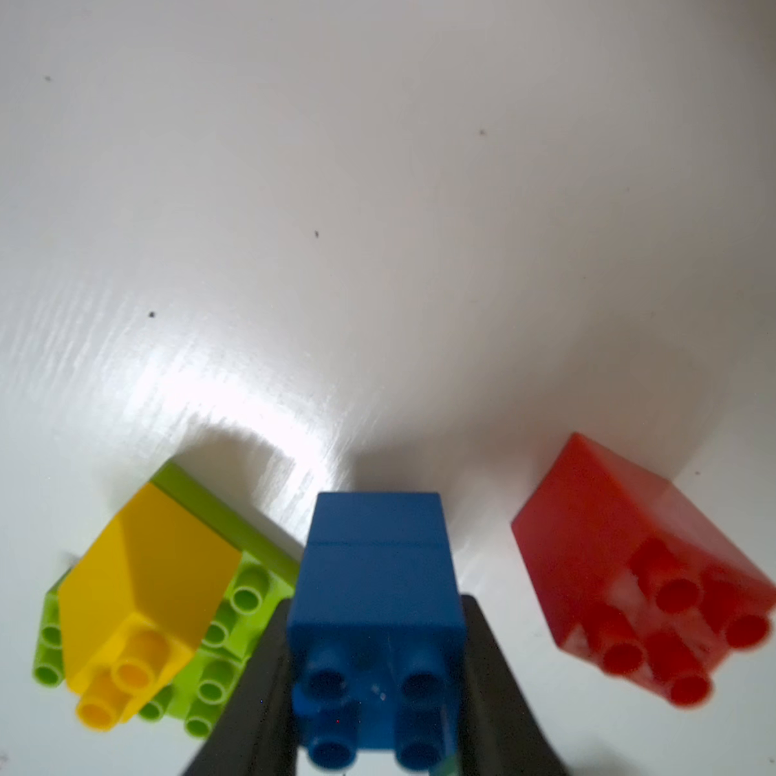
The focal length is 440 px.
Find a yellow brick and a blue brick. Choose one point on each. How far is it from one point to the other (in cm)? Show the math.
Yellow brick: at (143, 591), depth: about 9.4 cm
Blue brick: at (376, 618), depth: about 7.5 cm
Gap across the image: about 5.0 cm
Depth gap = 9.4 - 7.5 = 1.9 cm
Straight-line distance = sqrt(gap across the image^2 + depth gap^2) = sqrt(5.0^2 + 1.9^2) = 5.3 cm
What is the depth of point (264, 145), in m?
0.093
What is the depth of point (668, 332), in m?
0.105
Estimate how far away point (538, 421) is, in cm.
11.4
